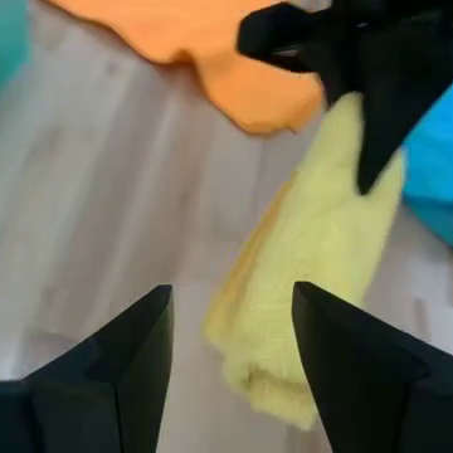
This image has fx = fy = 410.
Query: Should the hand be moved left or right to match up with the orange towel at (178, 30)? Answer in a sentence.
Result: To line up with the orange towel at (178, 30), the gripper must shift left.
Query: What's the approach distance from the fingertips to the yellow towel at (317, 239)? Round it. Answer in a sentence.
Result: Along the gripper's pointing direction, the yellow towel at (317, 239) lies ahead of the fingertips by 6 centimetres.
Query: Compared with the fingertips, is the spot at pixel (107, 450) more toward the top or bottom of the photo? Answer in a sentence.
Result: The spot at pixel (107, 450) is nearer the bottom of the photo than the fingertips.
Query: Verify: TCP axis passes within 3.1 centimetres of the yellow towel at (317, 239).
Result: No.
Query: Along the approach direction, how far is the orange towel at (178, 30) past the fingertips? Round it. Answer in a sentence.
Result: Measured along the approach axis, the fingertips are short of the orange towel at (178, 30) by 34 centimetres.
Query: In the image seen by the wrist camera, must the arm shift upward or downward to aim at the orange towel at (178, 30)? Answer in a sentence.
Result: From the wrist cam's viewpoint, getting the tool on the orange towel at (178, 30) means going up.
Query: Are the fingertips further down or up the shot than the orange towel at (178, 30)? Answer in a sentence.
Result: In the shot, the fingertips appear further down.
